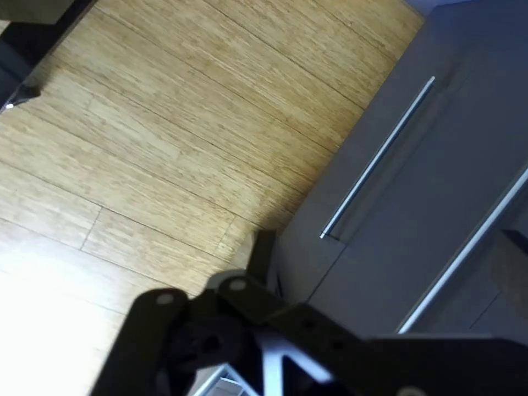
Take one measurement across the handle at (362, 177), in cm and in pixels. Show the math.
Physical size ~ 33.9 cm
Edges: (320, 238), (434, 76)
Apparent size = sqrt((434 - 320)**2 + (238 - 76)**2) = 198 px
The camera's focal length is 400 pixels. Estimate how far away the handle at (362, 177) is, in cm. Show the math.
Distance = focal length * physical size / apparent size = 400 * 33.9 / 198 = 68.5 cm
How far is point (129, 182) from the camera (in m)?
0.99
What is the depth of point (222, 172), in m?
1.02
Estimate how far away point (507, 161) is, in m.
0.47
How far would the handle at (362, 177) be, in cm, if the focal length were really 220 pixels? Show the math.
Distance = focal length * physical size / apparent size = 220 * 33.9 / 198 = 37.7 cm
